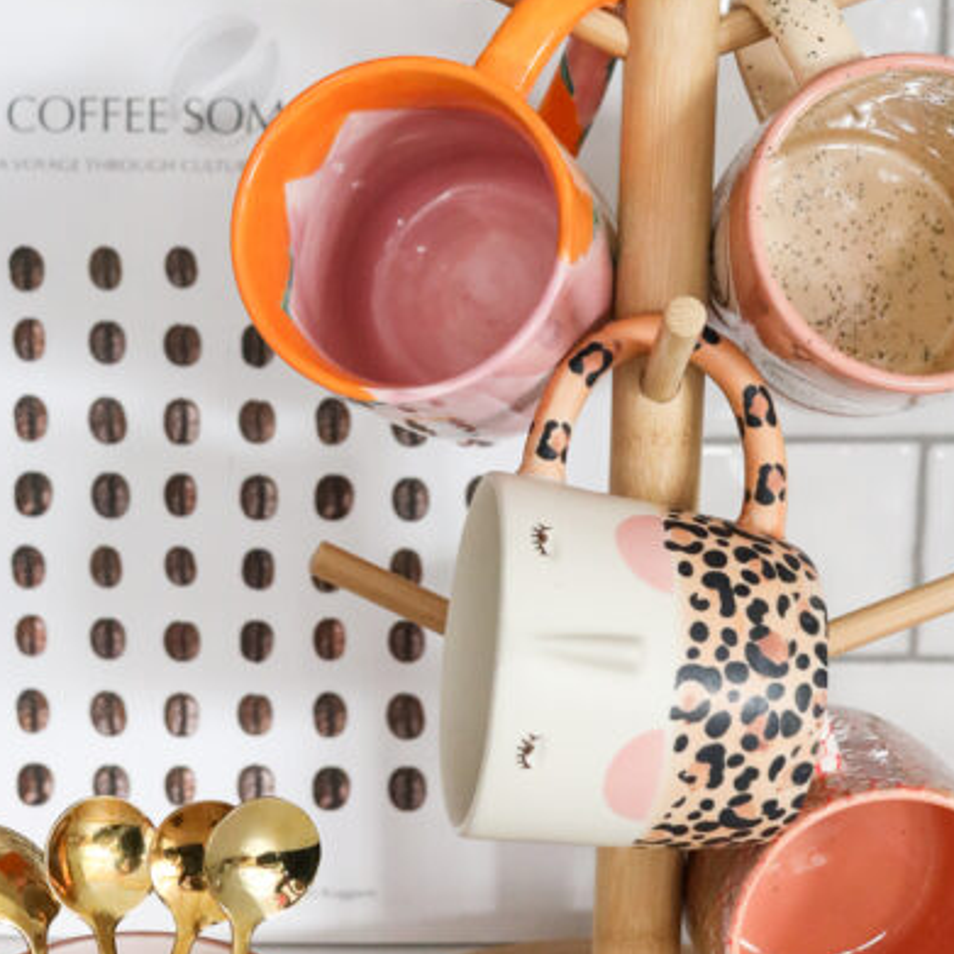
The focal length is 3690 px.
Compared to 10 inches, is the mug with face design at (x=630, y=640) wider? Nope
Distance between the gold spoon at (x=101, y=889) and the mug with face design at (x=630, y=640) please ~5.5 inches
